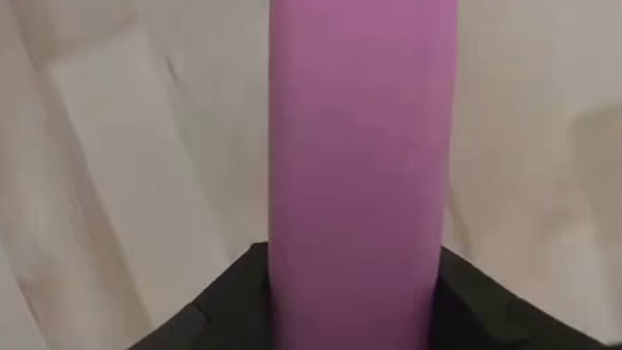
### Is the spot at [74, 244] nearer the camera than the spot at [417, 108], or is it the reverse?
The spot at [417, 108]

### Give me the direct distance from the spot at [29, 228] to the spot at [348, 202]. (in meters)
0.167 meters

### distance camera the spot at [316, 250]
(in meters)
0.080 meters

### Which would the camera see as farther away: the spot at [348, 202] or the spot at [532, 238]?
The spot at [532, 238]

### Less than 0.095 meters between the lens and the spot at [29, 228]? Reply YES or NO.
NO

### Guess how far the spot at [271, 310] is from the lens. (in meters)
0.085 meters

